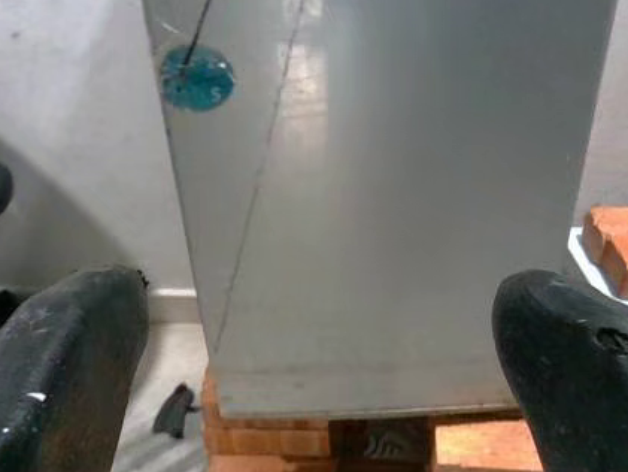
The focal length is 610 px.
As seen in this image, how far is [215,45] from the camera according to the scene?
21.66 inches

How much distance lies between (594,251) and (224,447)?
64.7 cm

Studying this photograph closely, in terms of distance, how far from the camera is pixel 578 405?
76 millimetres

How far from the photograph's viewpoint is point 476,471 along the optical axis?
760mm

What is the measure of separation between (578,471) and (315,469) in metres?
0.881

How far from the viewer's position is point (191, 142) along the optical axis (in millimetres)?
602

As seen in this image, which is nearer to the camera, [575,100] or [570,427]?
[570,427]

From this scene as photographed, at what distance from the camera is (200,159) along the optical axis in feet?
2.001

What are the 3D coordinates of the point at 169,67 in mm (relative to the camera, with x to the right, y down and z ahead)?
(-134, -154, 562)

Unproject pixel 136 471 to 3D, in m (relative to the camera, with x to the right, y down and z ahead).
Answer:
(-0.299, 0.396, 0.997)

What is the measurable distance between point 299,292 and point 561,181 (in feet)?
0.979

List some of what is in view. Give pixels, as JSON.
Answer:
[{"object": "fridge door", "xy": [400, 156]}]

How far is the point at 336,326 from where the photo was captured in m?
0.718

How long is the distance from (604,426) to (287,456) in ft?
2.970

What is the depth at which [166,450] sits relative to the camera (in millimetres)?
1030

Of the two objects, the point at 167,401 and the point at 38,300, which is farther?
the point at 167,401

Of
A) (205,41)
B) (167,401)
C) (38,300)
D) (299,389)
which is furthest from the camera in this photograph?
(167,401)

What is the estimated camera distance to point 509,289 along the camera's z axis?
0.109 meters
